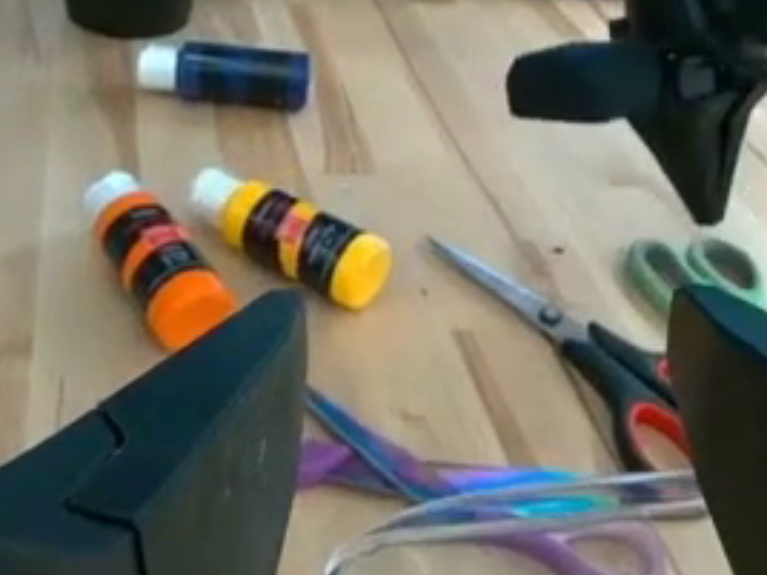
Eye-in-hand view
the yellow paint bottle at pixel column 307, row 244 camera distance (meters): 0.417
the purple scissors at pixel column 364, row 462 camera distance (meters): 0.349
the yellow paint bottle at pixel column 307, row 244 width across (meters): 0.032
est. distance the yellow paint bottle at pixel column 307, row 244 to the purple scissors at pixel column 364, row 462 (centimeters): 10.6
